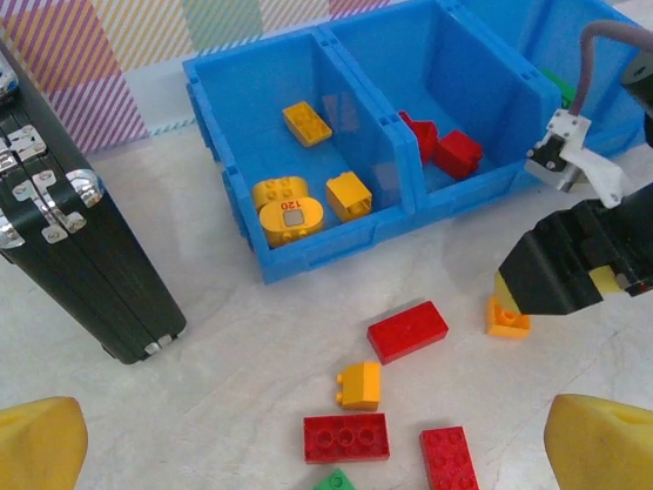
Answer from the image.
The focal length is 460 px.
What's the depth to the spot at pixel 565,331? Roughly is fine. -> The estimated depth of the spot at pixel 565,331 from the camera is 16in.
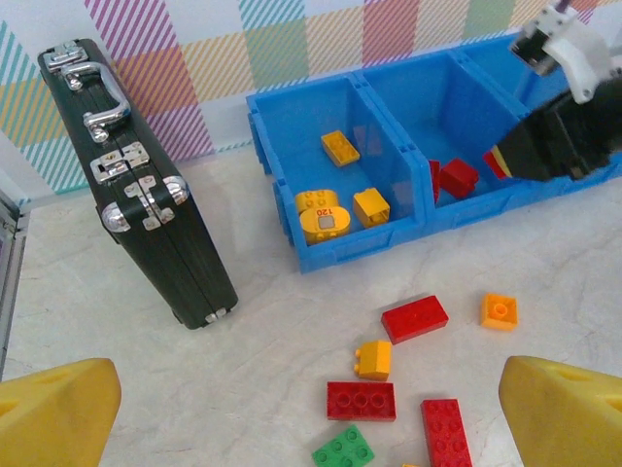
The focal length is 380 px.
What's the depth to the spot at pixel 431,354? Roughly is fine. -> The estimated depth of the spot at pixel 431,354 from the camera is 16in.
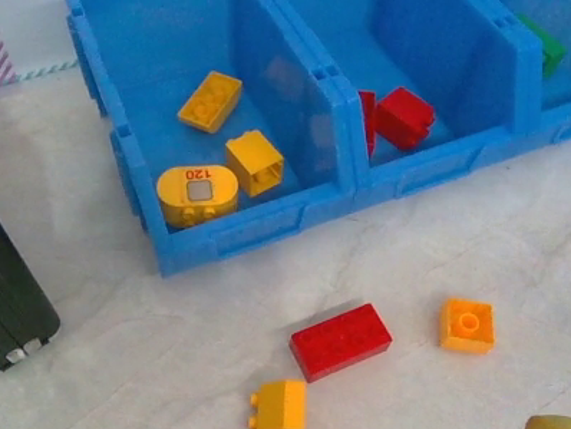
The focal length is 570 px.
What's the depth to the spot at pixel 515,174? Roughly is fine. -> The estimated depth of the spot at pixel 515,174 from the camera is 20in.
